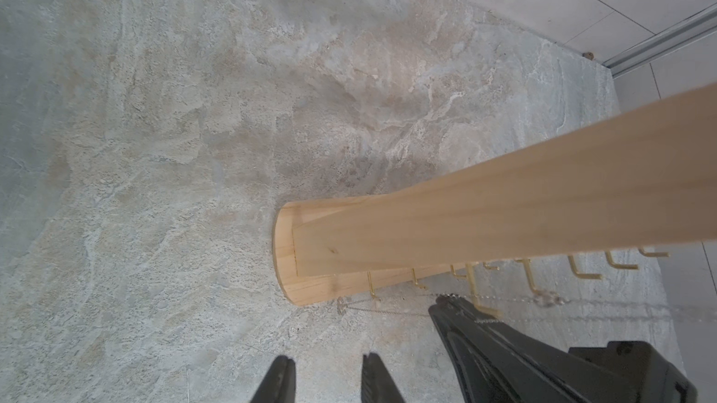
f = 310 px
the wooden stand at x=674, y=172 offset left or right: 69 mm right
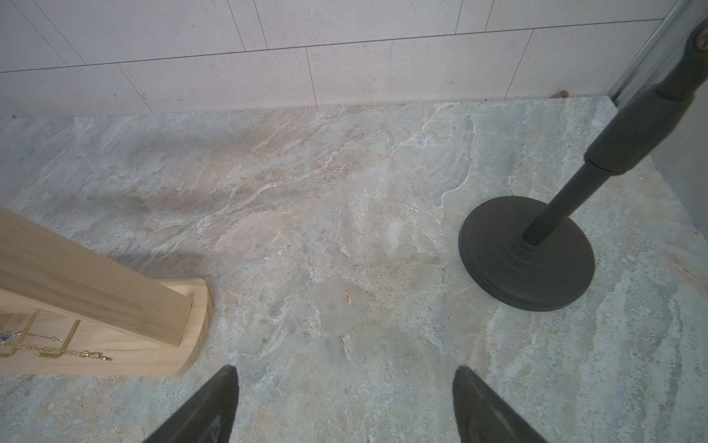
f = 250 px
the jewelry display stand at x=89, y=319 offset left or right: 168 mm left
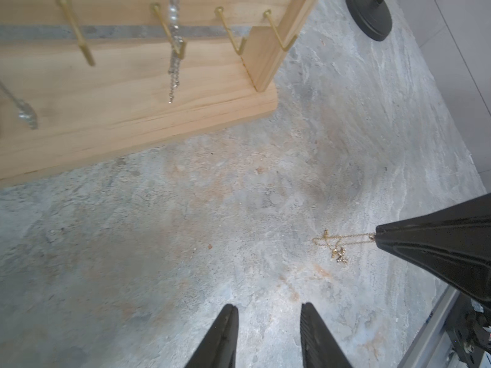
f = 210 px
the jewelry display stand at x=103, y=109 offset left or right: 123 mm left
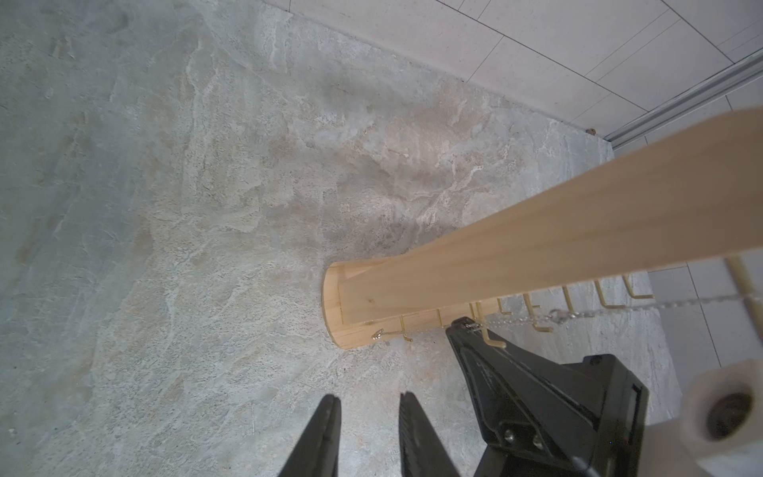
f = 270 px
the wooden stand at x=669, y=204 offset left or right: 68 mm right
